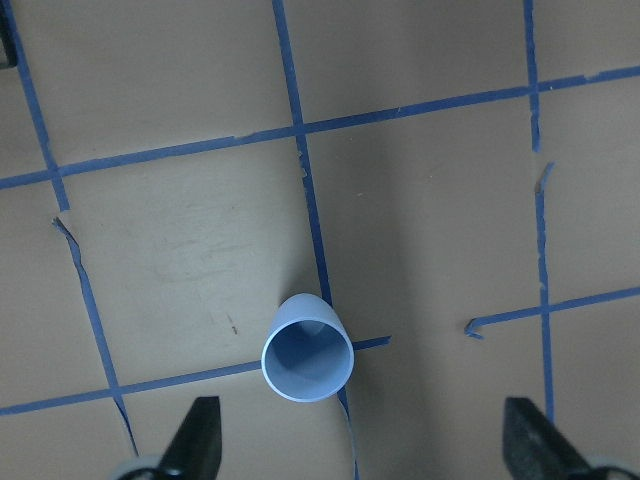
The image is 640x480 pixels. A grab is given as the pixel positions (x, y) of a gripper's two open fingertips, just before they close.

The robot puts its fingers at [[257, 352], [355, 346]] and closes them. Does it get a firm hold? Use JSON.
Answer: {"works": true}

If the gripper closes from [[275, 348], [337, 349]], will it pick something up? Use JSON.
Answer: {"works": false, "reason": "too_narrow"}

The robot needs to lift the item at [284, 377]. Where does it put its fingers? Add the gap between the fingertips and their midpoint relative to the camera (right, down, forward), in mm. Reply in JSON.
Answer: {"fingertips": [[256, 352], [355, 339]], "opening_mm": 90, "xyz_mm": [-15, 95, 422]}

